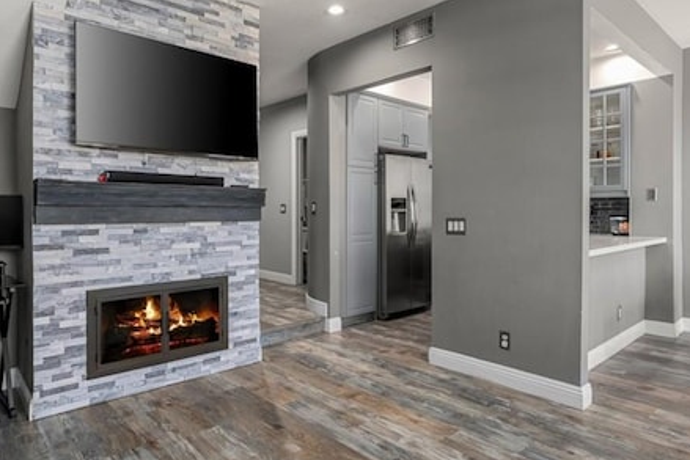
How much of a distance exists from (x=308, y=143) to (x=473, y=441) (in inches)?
133

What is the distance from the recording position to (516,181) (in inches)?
130

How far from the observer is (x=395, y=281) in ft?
17.1

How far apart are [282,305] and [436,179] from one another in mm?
2487

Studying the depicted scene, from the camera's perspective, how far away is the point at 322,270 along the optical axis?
481 centimetres

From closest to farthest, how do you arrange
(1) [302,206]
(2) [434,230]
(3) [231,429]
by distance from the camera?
(3) [231,429] < (2) [434,230] < (1) [302,206]

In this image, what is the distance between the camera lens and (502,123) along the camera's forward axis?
11.0ft

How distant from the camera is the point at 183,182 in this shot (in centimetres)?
318

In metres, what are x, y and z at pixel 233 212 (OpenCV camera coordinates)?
(-0.85, -0.13, 3.48)

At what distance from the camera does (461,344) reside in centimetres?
364

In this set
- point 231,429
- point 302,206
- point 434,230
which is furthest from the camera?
point 302,206

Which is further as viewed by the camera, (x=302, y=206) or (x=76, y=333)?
(x=302, y=206)

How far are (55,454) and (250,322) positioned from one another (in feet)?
5.31

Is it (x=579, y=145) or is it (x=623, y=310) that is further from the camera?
(x=623, y=310)

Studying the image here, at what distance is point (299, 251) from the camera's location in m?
6.83

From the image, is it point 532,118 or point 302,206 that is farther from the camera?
point 302,206

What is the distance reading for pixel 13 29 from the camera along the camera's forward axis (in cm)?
269

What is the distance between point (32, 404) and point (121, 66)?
2118mm

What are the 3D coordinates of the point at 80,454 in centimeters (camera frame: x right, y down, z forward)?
(-134, 113, 230)

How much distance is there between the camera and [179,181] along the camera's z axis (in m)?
3.16

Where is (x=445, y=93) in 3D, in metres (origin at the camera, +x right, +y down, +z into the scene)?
(0.77, -1.07, 3.69)

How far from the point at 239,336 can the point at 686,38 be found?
16.1 feet

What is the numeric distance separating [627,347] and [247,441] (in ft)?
11.7
